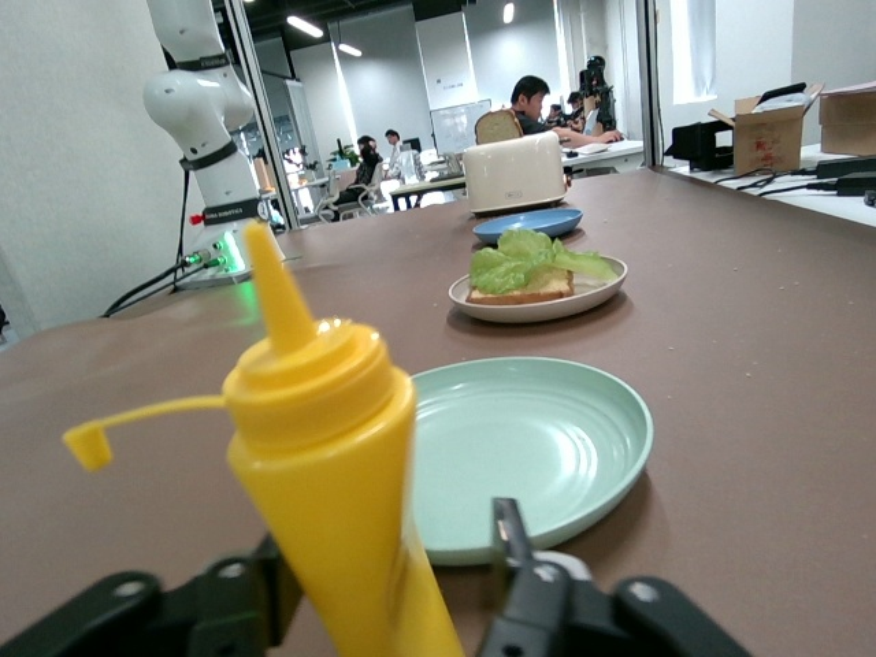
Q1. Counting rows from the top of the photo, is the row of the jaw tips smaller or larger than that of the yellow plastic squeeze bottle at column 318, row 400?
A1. larger

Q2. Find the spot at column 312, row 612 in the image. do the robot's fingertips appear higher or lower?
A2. higher

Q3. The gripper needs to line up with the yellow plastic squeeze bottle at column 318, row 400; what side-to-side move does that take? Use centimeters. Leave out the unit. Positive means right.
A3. -1.4

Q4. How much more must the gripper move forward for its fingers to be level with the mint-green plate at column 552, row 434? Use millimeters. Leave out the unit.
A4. 159

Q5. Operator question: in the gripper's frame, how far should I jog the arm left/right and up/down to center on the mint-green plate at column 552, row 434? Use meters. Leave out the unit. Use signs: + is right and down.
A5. +0.080, +0.023

